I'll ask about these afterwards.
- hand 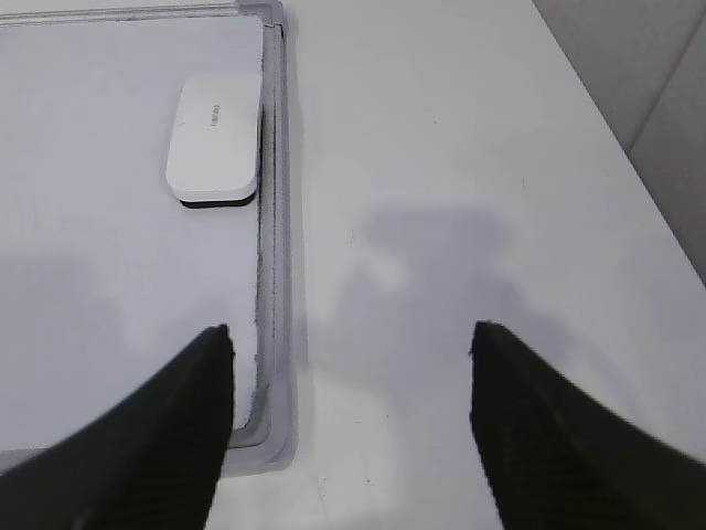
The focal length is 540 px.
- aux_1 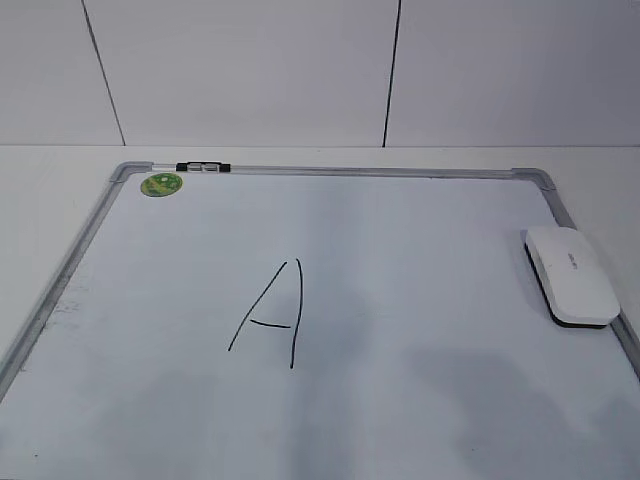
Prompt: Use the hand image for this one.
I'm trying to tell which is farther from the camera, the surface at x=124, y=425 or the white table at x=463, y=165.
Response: the white table at x=463, y=165

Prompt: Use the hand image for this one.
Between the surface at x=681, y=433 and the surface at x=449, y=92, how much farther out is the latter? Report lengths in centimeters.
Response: 17.5 cm

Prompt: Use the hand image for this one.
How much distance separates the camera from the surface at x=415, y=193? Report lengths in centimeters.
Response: 39.9 cm

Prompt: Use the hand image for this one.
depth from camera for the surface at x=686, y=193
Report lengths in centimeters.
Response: 45.0 cm

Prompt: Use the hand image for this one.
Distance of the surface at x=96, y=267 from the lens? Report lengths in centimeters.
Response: 35.0 cm

